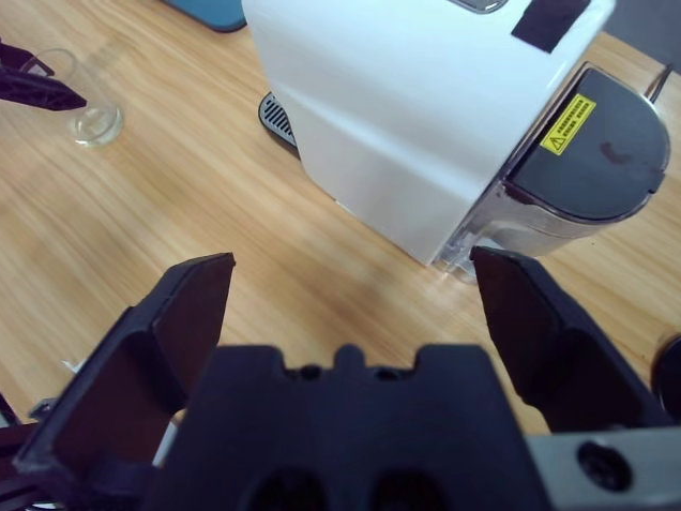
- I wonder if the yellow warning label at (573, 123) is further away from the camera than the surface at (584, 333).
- yes
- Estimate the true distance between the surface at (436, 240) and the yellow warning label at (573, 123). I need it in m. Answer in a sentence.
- They're about 0.119 metres apart.
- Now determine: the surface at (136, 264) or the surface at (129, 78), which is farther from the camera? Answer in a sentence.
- That would be the surface at (129, 78).
